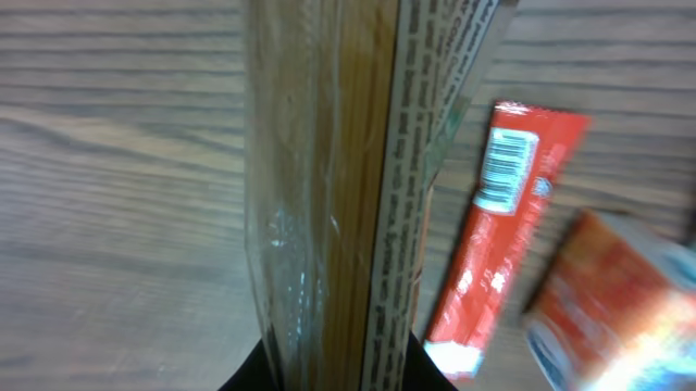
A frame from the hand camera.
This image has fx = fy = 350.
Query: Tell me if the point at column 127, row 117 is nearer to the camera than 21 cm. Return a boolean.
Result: True
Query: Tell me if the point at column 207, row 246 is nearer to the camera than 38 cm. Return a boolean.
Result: True
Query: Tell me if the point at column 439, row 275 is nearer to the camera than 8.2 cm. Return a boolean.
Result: False
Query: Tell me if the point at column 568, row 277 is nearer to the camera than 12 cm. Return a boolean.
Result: False
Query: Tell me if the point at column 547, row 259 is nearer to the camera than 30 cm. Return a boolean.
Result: True
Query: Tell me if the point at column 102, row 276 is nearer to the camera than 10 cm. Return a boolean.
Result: False
